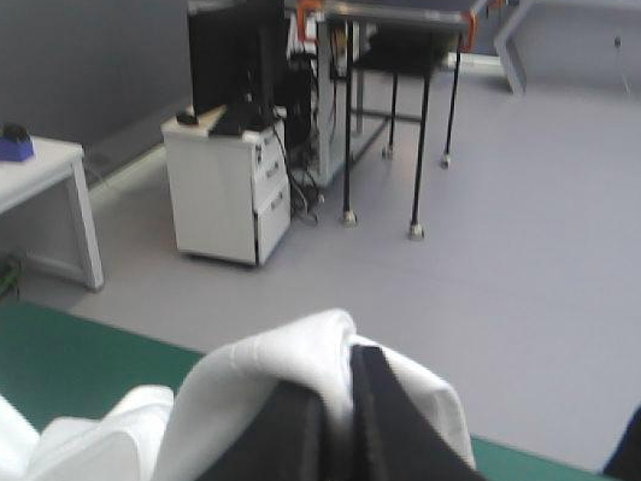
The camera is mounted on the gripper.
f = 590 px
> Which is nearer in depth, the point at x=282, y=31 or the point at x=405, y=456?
the point at x=405, y=456
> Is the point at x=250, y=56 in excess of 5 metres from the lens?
no
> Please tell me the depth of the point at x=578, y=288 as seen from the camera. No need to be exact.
2.4 metres
